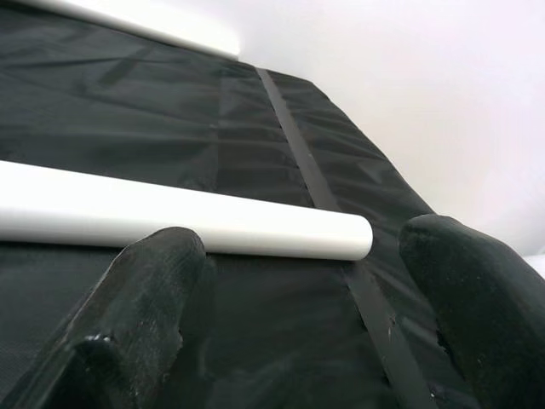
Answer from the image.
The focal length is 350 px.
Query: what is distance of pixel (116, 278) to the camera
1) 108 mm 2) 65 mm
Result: 2
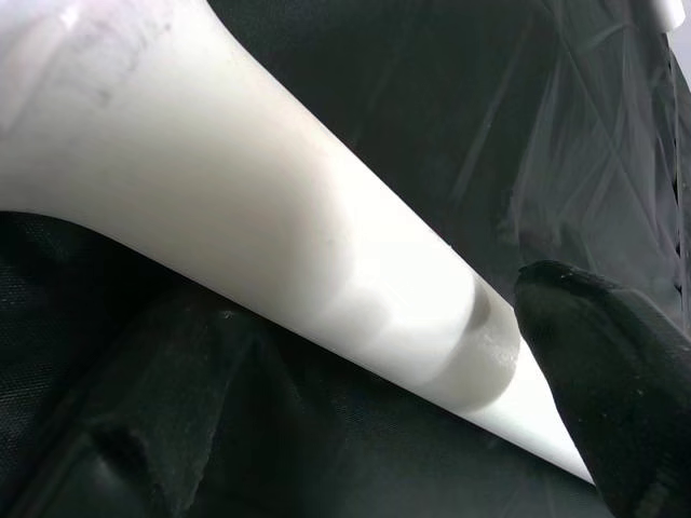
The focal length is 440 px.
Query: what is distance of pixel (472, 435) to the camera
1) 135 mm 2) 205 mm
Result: 1
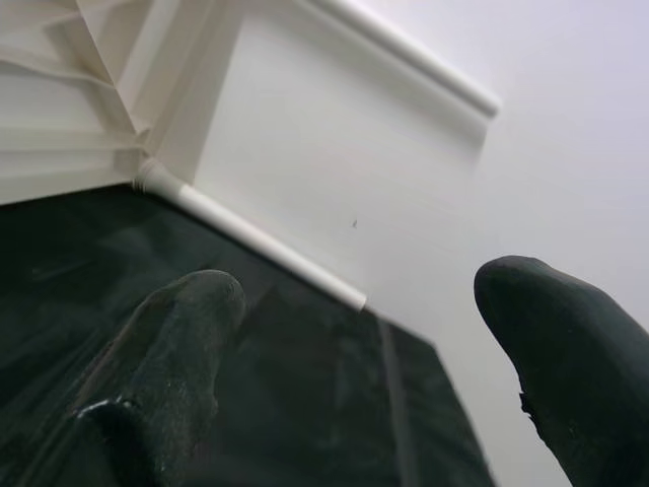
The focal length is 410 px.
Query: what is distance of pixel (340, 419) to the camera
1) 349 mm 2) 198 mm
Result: 1
